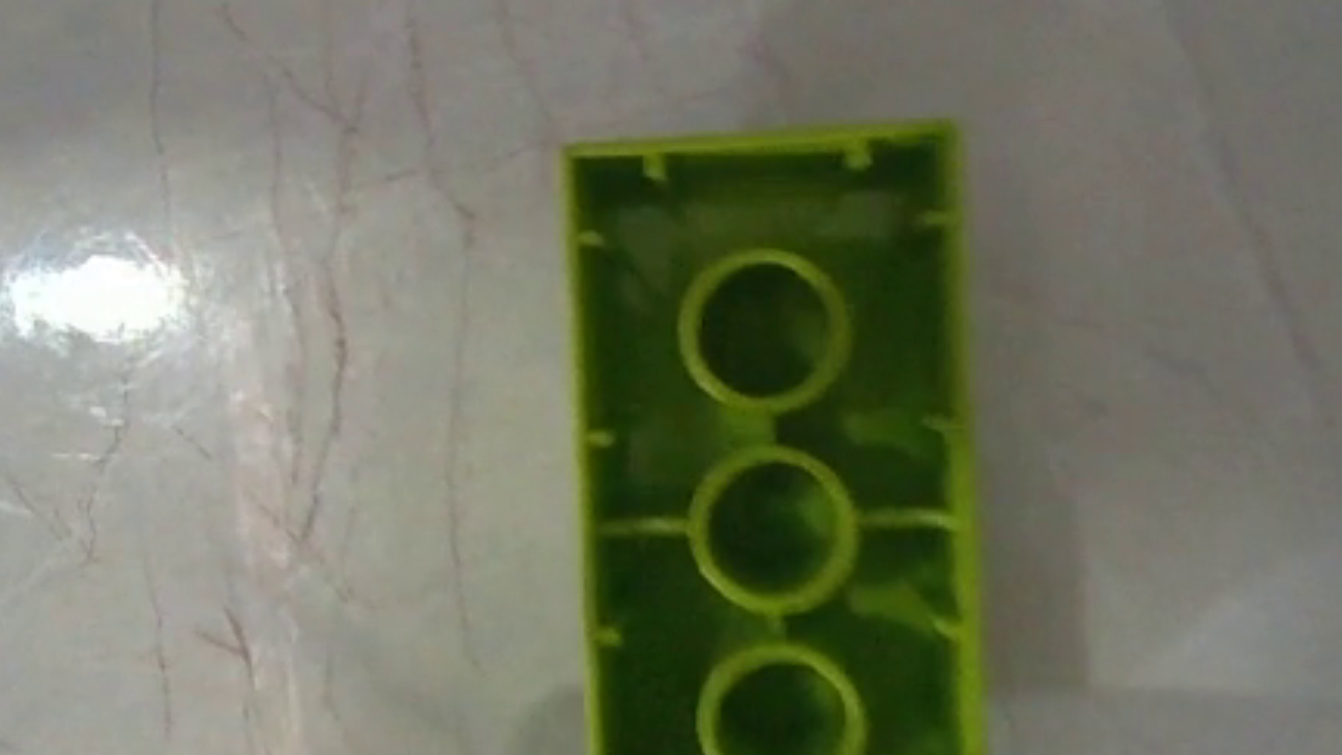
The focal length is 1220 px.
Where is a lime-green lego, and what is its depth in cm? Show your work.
Pixel: (771, 408)
Edge pixels: (584, 535), (972, 518)
Apparent size = √((972 - 584)² + (535 - 518)²) = 388 px
True size ≈ 3.1 cm
Distance from the camera = focal length · true size / apparent size = 1220 · 3.1 / 388 = 9.7 cm
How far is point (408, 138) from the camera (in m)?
0.12
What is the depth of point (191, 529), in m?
0.13
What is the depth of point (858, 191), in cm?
10.3
